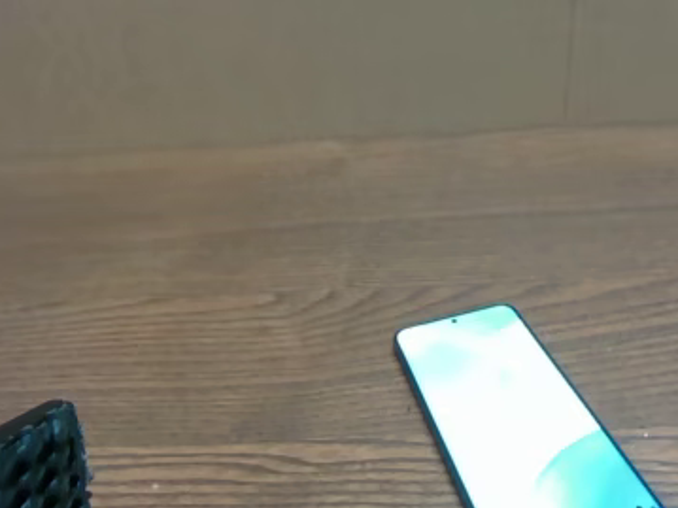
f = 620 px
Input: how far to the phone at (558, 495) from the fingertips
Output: The gap is 19.7 cm.
